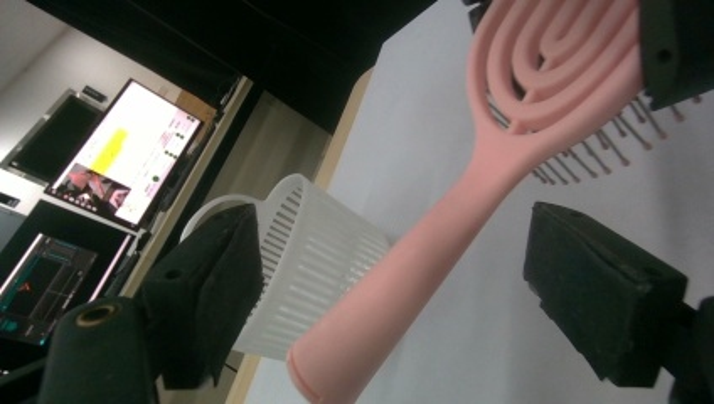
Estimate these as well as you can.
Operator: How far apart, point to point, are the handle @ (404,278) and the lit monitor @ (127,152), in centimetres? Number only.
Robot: 180.1
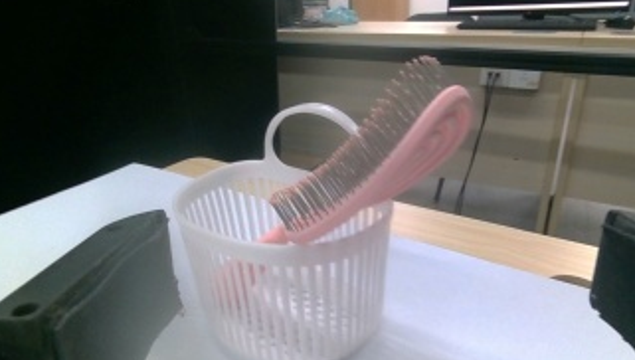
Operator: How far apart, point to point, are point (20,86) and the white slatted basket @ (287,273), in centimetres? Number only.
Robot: 131.2
